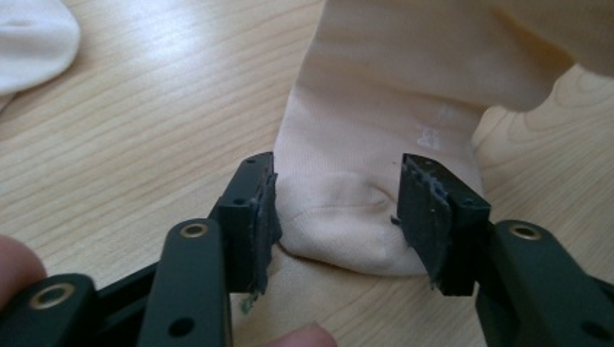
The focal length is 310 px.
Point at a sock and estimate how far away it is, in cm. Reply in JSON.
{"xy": [411, 62], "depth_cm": 10.1}
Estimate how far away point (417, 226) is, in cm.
8.4
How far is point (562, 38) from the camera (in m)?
0.077
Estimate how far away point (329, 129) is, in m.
0.121
